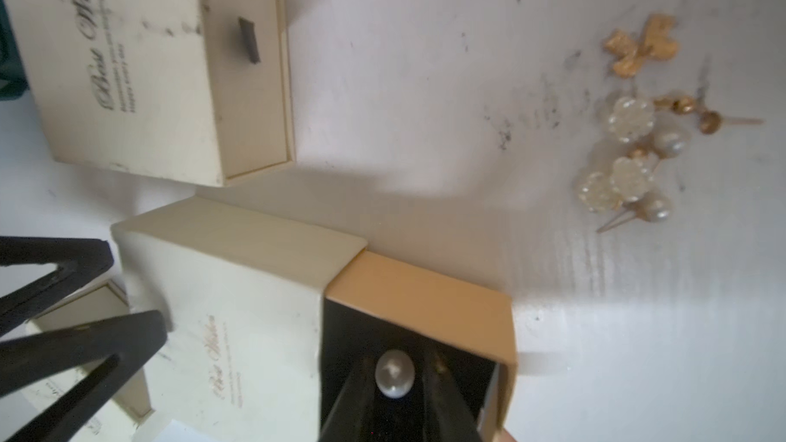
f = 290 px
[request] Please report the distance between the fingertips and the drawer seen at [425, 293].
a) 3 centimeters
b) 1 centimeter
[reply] a
